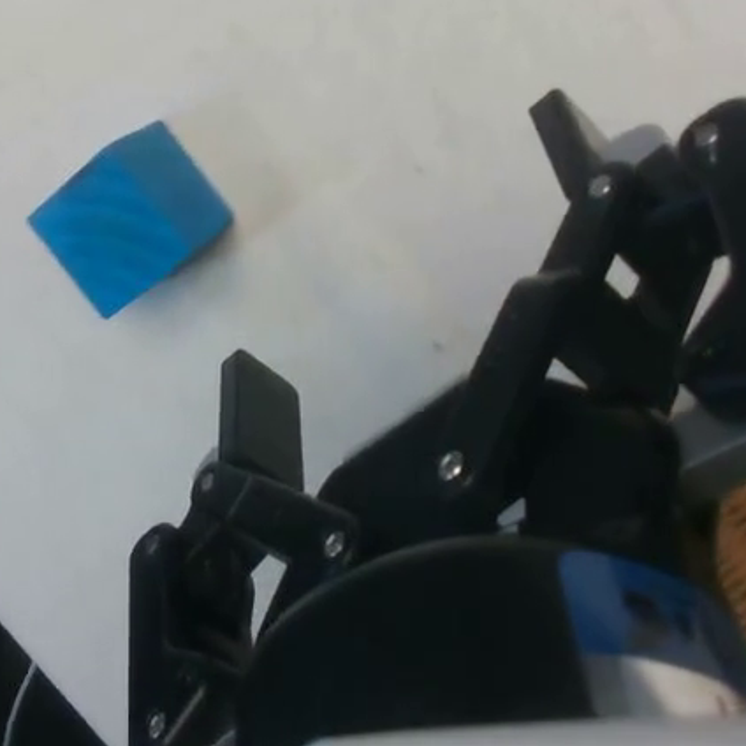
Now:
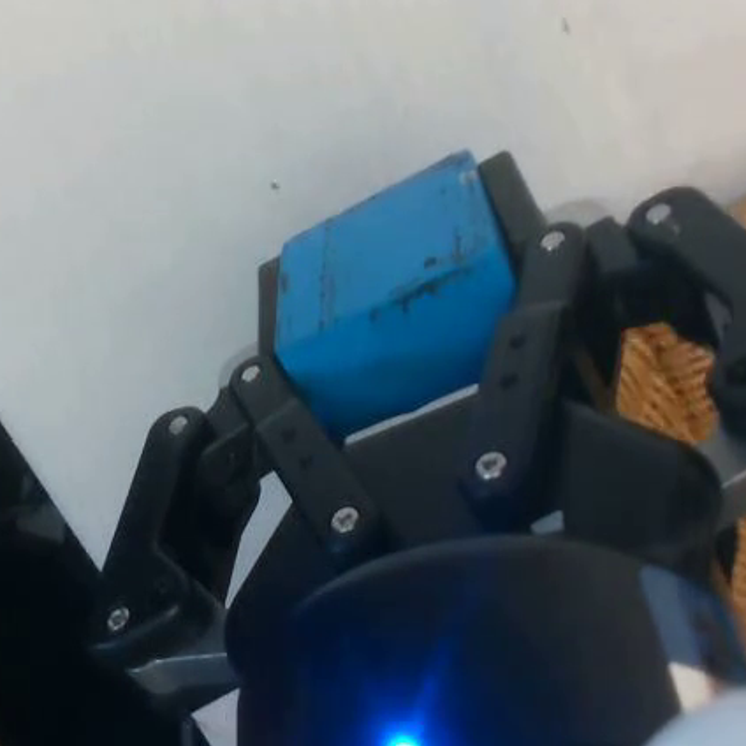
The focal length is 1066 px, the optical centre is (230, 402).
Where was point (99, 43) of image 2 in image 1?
[115, 435]
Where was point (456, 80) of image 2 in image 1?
[375, 403]
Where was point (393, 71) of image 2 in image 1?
[327, 407]
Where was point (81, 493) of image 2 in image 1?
out of view
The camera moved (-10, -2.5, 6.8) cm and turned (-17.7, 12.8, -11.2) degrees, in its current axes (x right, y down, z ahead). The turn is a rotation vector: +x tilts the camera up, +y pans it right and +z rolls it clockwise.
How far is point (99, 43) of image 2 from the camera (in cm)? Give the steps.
Same point in image 1: (115, 435)
Lens distortion: small
Without the rotation = (115, 435) rotated by (17.7, -12.8, 11.2) degrees = (-118, 40)
Disparity in x = -118 - 99 = -217 px
Pixels from centre = -118 - 230 = -348 px
Depth = (focal length · move right - pixels from centre · move ahead) / disparity = (1066 · (-10) - (-348) · 6.8) / (-217) = (-10660 - (-2366.4)) / (-217) = -8293.6 / (-217) = 38.2 cm
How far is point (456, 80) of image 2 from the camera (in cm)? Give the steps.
Same point in image 1: (375, 403)
Lens distortion: small
Without the rotation = (375, 403) rotated by (17.7, -12.8, 11.2) degrees = (167, 71)
Disparity in x = 167 - 456 = -289 px
Pixels from centre = 167 - 230 = -63 px
Depth = (focal length · move right - pixels from centre · move ahead) / disparity = (1066 · (-10) - (-63) · 6.8) / (-289) = (-10660 - (-428.4)) / (-289) = -10231.6 / (-289) = 35.4 cm
